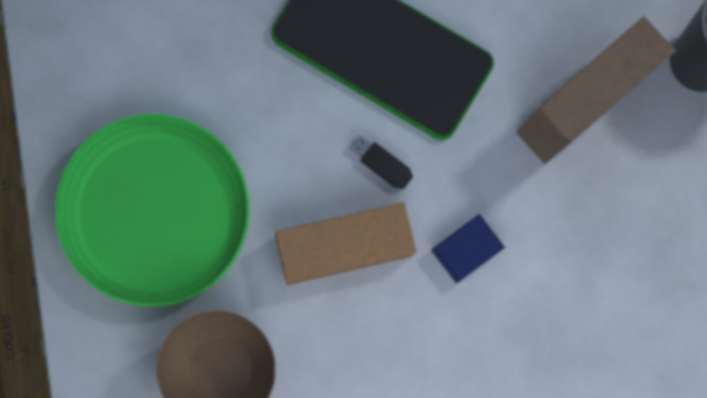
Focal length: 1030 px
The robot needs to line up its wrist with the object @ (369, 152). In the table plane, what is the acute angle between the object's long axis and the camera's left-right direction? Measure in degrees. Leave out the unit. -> 37
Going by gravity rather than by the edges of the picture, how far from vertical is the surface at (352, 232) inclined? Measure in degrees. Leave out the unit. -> 90
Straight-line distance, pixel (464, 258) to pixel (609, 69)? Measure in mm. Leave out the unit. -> 164
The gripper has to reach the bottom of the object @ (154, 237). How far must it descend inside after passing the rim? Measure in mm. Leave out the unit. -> 15
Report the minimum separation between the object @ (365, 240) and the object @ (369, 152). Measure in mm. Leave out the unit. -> 14
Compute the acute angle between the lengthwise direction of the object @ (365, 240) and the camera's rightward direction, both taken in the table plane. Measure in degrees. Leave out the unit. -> 13
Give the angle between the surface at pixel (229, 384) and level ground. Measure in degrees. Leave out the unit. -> 0
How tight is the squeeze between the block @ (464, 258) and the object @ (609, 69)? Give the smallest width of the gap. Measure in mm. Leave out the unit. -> 65
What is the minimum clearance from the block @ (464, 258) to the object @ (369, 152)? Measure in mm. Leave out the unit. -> 48
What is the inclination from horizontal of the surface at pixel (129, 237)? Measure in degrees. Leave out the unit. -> 0
